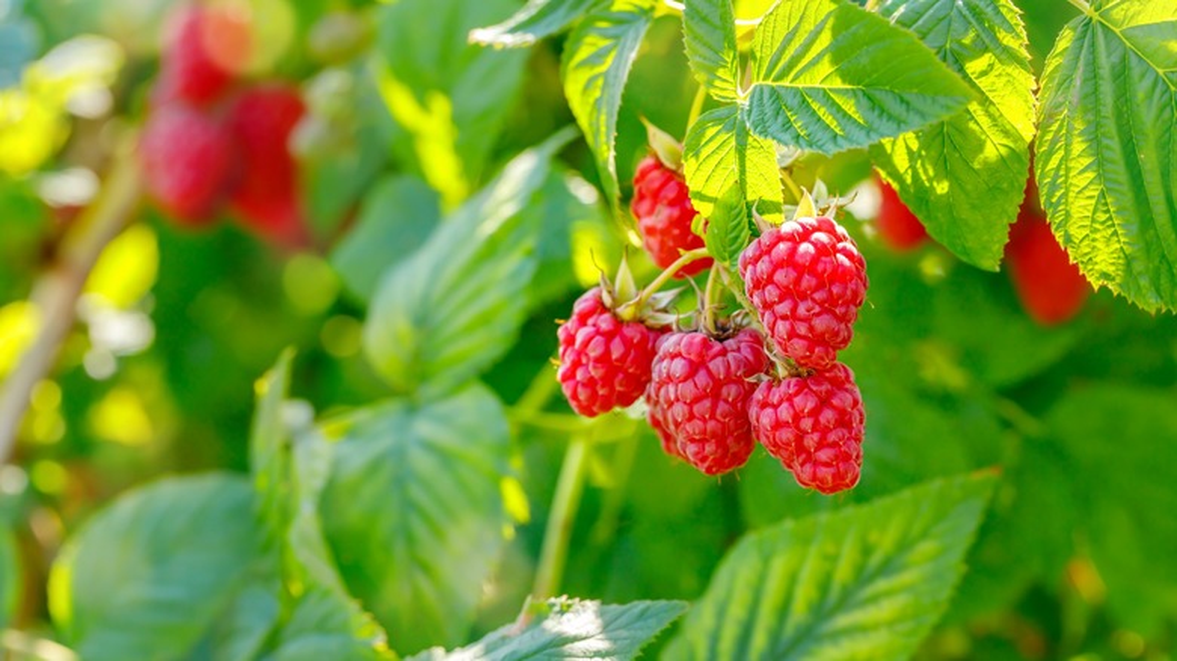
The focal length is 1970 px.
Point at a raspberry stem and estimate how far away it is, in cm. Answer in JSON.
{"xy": [658, 284], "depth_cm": 30.5}
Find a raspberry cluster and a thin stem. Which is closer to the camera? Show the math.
Raspberry cluster: at (731, 352), depth ~ 29.6 cm
Thin stem: at (562, 519), depth ~ 39.0 cm
Depths: 29.6 < 39.0
Answer: raspberry cluster
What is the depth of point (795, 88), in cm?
28.1
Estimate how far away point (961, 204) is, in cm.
28.6
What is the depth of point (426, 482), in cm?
37.5
